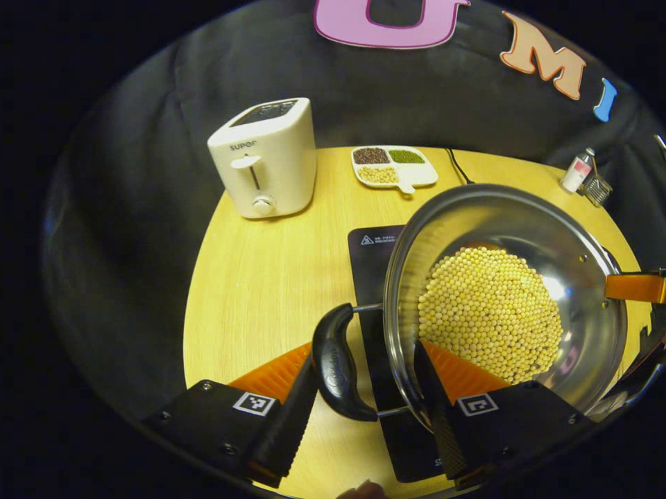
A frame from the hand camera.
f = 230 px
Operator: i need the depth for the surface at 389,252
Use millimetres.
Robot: It's roughly 225 millimetres from the lens.
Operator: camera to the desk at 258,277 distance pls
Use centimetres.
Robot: Around 27.3 centimetres.
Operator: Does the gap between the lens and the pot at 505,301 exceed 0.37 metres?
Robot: no
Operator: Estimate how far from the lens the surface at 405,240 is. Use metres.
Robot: Roughly 0.144 metres from the viewpoint.
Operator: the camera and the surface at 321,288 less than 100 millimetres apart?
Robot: no
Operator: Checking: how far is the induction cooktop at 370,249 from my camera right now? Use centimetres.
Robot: Around 23.0 centimetres.
